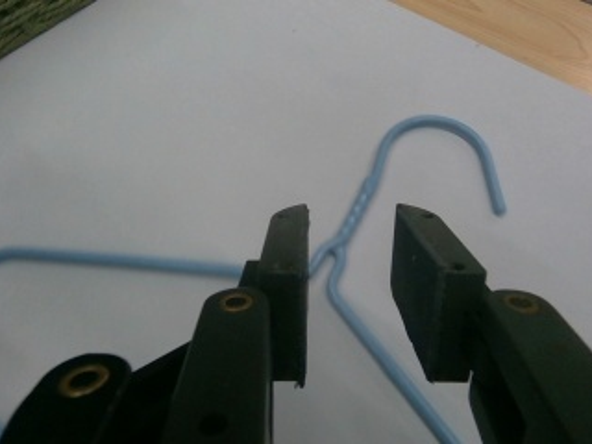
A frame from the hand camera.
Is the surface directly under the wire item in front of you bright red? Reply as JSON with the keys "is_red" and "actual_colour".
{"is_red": false, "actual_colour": "white"}

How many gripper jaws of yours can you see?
I can see two gripper jaws.

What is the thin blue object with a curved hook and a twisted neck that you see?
It is a clothes hanger.

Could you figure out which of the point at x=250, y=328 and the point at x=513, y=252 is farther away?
point at x=513, y=252

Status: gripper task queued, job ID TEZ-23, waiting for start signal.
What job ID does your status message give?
The job ID is TEZ-23.

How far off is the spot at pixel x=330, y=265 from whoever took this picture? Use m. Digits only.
0.162

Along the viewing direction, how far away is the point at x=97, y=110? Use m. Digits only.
0.212

